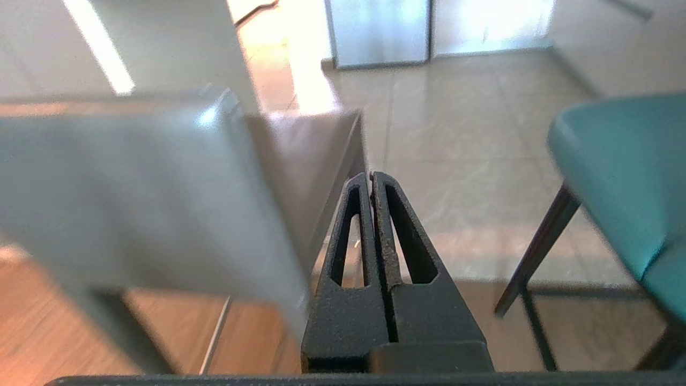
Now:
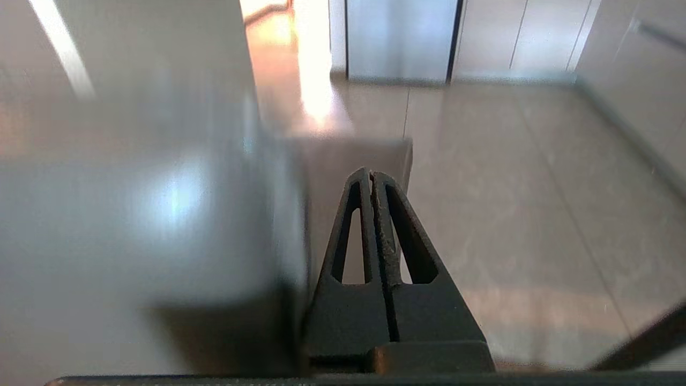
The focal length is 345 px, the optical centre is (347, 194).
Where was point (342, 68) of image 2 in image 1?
[330, 59]
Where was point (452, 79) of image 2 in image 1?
[432, 57]
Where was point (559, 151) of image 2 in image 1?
[529, 112]
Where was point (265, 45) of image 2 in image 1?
[258, 44]
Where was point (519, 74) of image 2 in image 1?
[494, 45]
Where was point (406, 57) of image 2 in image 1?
[388, 42]
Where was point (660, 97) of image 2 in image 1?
[611, 54]
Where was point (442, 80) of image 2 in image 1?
[423, 59]
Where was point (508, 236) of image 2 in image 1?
[481, 187]
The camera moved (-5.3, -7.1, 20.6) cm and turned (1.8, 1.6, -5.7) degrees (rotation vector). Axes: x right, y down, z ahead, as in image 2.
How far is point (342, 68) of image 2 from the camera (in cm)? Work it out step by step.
Same point in image 1: (330, 59)
Lens distortion: small
Corrected for the turn = (330, 59) rotated by (-1.8, -1.6, 5.7) degrees = (333, 70)
Shift in x = 333 - 342 = -9 px, too small to triangulate
Estimated depth ~ 220.0 cm
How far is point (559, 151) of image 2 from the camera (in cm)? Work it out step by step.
Same point in image 1: (529, 112)
Lens distortion: small
Corrected for the turn = (529, 112) rotated by (-1.8, -1.6, 5.7) degrees = (522, 142)
Shift in x = 522 - 559 = -37 px
Pixels from centre = 522 - 347 = 175 px
Depth = (focal length * move right - pixels from centre * move ahead) / shift = (345 * (-5.3) - 175 * 20.6) / (-37) = (-1828.5 - 3605) / (-37) = -5433.5 / (-37) = 146.9 cm
